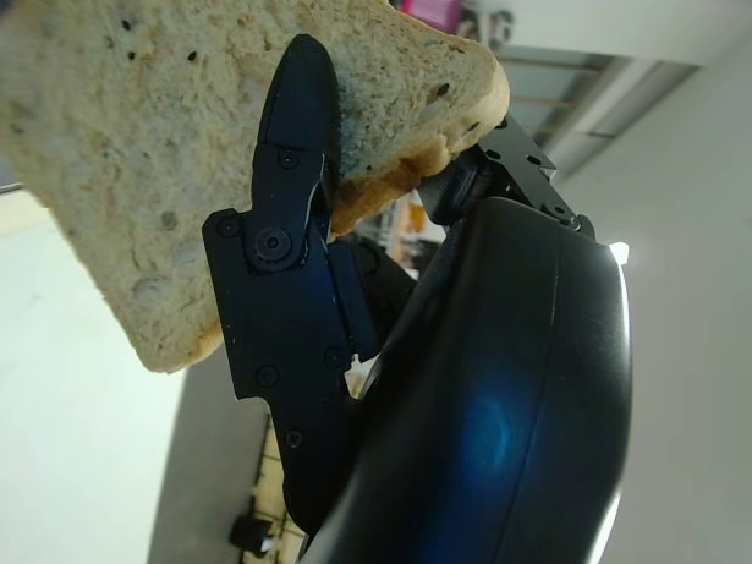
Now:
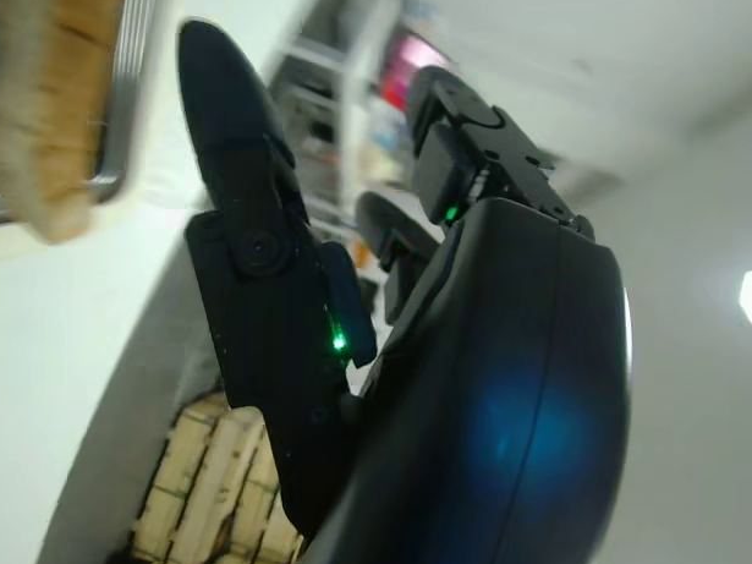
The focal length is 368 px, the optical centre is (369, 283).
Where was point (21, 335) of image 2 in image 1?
[92, 328]
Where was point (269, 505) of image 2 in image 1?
hidden
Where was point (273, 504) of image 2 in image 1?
hidden
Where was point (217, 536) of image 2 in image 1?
hidden
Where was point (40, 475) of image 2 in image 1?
[141, 449]
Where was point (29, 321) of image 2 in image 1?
[96, 314]
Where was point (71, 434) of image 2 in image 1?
[162, 412]
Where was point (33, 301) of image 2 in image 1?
[95, 296]
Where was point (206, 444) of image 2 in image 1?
hidden
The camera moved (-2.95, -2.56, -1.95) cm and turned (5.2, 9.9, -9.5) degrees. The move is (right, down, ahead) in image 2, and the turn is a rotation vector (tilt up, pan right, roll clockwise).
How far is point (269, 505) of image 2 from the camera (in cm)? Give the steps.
In image 1: hidden, so can't triangulate
Depth by eye ≈ 315.7 cm
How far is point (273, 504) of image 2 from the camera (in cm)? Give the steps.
In image 1: hidden, so can't triangulate
Depth by eye ≈ 316.0 cm
